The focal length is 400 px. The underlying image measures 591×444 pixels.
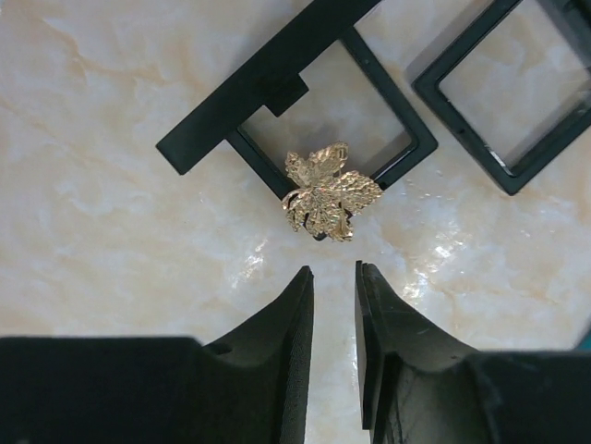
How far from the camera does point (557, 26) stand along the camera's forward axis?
159mm

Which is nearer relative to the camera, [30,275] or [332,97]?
[332,97]

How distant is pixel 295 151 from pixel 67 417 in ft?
0.510

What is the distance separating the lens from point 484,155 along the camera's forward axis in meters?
0.172

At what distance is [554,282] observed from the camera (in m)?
0.196

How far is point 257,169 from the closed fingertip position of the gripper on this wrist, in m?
0.060

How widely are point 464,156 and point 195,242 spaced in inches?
5.27

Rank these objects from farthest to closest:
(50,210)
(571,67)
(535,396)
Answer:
(50,210) → (571,67) → (535,396)

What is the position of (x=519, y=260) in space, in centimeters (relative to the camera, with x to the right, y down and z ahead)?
(11.5, 2.0, 19.3)

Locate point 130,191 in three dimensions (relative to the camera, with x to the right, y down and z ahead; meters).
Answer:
(-0.075, -0.014, 0.192)

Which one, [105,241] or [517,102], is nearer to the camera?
[517,102]

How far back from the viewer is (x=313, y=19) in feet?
0.309

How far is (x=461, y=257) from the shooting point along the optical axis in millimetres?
194

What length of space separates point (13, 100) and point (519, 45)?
0.718 ft

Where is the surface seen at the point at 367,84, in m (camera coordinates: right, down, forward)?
(0.031, -0.060, 0.171)

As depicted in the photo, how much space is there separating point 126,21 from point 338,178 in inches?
4.23

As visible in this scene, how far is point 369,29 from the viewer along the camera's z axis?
16.6cm

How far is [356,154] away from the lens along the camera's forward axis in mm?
179

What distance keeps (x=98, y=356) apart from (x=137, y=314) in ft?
0.622

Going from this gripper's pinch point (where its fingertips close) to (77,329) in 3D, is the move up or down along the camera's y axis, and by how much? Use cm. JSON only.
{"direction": "down", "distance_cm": 3.5}

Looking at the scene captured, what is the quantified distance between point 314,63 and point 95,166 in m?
0.108

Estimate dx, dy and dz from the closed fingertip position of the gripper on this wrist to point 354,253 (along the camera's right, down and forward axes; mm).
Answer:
(13, -4, 48)

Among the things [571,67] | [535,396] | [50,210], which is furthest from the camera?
[50,210]

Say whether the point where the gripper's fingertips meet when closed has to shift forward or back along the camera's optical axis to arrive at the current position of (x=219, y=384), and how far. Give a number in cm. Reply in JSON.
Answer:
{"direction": "back", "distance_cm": 10.2}

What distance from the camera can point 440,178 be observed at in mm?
183

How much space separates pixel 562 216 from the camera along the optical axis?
0.185 meters
